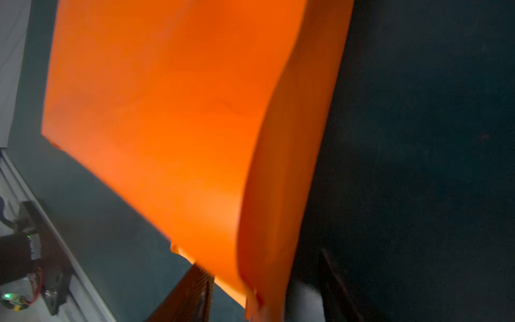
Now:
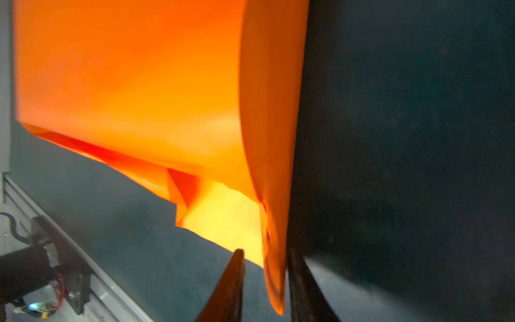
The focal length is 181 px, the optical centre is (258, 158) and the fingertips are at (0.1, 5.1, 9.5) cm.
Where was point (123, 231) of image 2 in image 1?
[113, 238]
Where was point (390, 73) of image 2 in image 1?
[423, 146]
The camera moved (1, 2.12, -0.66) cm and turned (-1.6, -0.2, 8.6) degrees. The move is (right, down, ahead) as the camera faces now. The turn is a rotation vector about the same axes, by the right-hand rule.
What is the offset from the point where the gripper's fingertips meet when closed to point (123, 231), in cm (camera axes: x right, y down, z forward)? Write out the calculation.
Same point in image 1: (113, 238)
Lens distortion: small
With the camera's turn undone = (113, 238) rotated by (1.6, 0.2, -8.6) degrees = (129, 252)
Disparity in y = 252 - 231 = 21 px
Pixels from centre = 252 - 158 = 94 px
Depth = (focal length × move down - pixels from centre × move ahead) / disparity = (181 × 2.12 - 94 × (-0.66)) / 21 = (383.72 - (-62.04)) / 21 = 445.76 / 21 = 21.2 cm
Right of the camera ≈ -16.0 cm
Down from the camera ≈ 8.0 cm
Offset = (right, down, depth) - fingertips = (-16.0, 8.0, 21.2) - (0.1, 5.1, 9.5) = (-16.1, 2.9, 11.7) cm
Between the fingers? no
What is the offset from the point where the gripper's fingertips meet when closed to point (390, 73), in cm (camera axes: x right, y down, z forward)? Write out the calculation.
Same point in image 1: (423, 146)
Lens distortion: small, but non-square pixels can throw off triangulation
Depth ≈ 9.4 cm
Right of the camera ≈ 6.8 cm
Down from the camera ≈ -4.1 cm
Offset = (right, down, depth) - fingertips = (6.8, -4.1, 9.4) - (0.1, 5.1, 9.5) = (6.7, -9.2, -0.1) cm
Between the fingers? no
